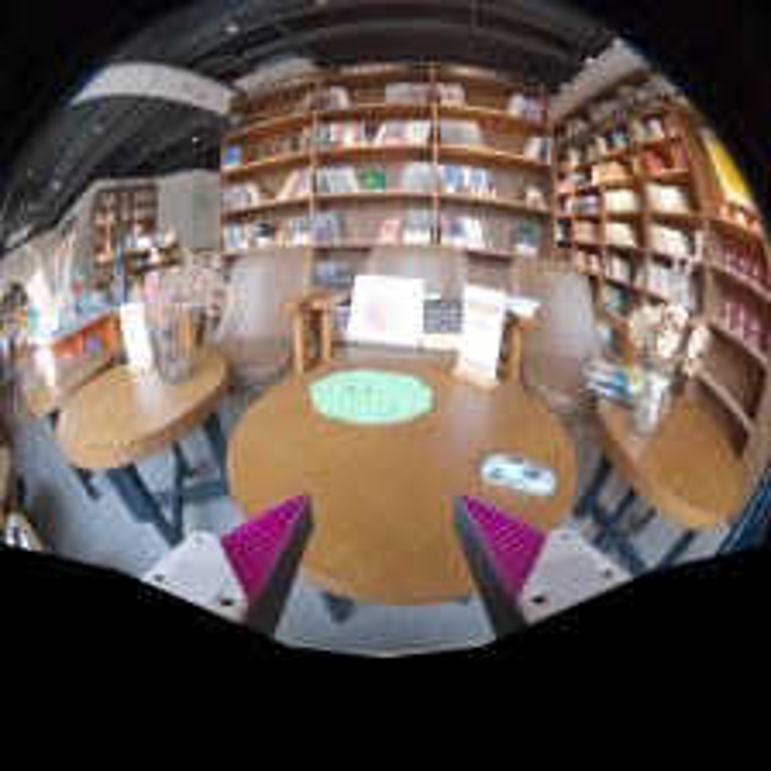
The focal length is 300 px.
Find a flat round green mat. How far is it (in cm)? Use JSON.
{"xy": [373, 397], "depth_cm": 61.5}
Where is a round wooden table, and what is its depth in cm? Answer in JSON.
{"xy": [363, 483], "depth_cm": 40.1}
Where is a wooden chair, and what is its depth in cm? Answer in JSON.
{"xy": [325, 332], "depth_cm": 111.8}
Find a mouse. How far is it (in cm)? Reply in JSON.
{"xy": [518, 473], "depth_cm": 39.5}
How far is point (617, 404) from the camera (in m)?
0.60
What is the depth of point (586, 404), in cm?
80.7
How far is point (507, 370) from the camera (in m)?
1.00
